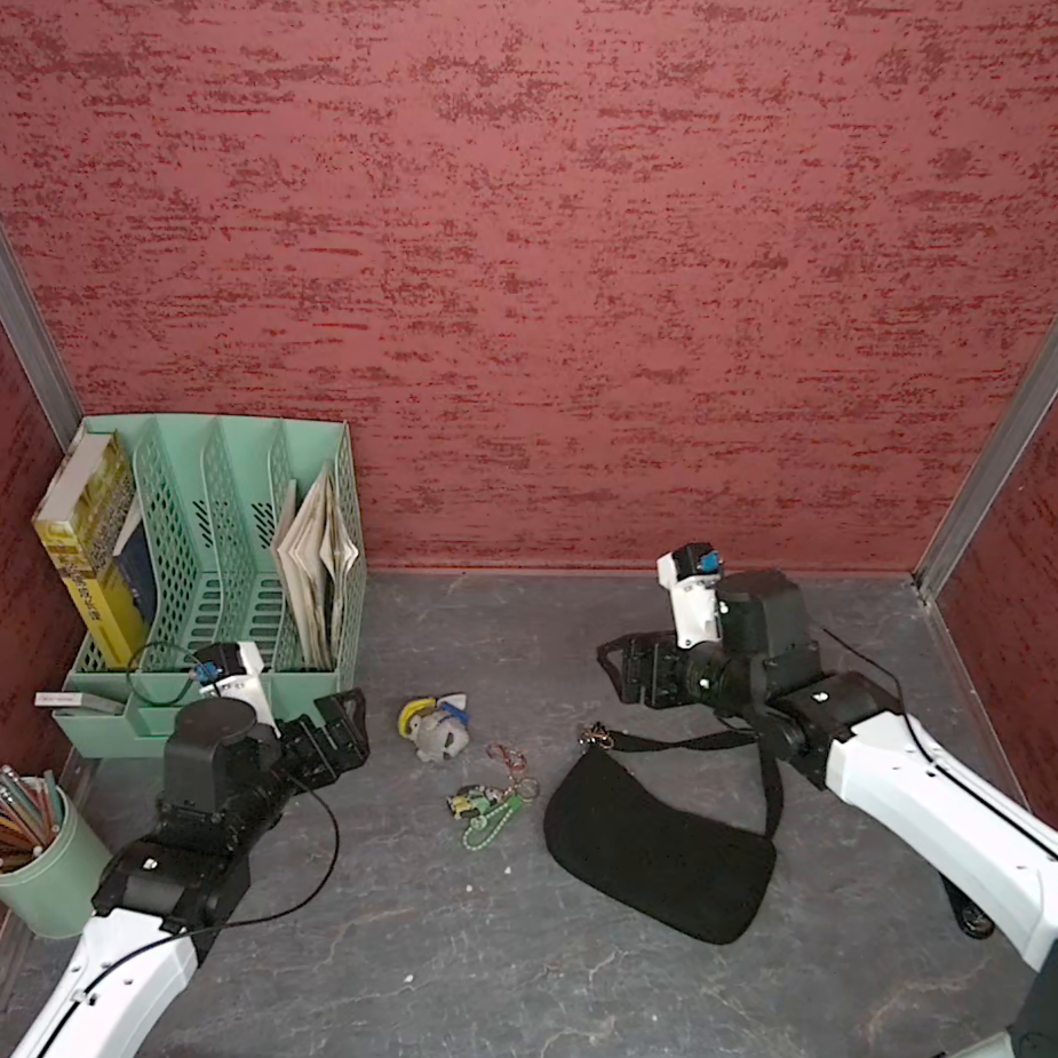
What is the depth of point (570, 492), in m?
1.155
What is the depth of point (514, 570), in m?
1.268
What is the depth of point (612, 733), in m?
1.038
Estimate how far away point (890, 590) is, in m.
1.222
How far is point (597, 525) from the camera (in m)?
1.205
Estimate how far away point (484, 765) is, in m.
1.031
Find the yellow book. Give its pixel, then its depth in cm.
(82, 514), 93.3 cm
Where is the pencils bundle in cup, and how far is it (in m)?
(4, 820), 0.827 m
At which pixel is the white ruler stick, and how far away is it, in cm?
(42, 699), 86.9 cm
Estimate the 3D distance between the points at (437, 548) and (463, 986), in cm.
63.3
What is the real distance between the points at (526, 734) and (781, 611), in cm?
48.5
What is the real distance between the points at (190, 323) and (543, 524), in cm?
52.6
